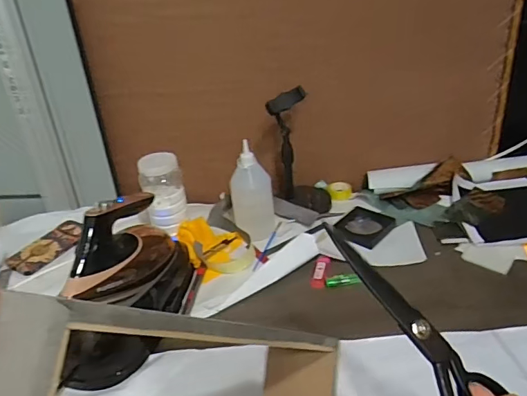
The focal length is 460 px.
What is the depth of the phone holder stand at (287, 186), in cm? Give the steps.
Edges: (292, 88), (321, 214)
Actual size: about 26.6 cm
Size in the image = sqrt((321 - 292)^2 + (214 - 88)^2) = 129 px
Depth = focal length * actual size / size in the image = 460 * 26.6 / 129 = 94.9 cm
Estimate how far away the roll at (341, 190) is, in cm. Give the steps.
Edges: (328, 191), (352, 191)
Actual size: about 5.2 cm
Size in the image = 352 - 328 = 24 px
Depth = focal length * actual size / size in the image = 460 * 5.2 / 24 = 99.7 cm
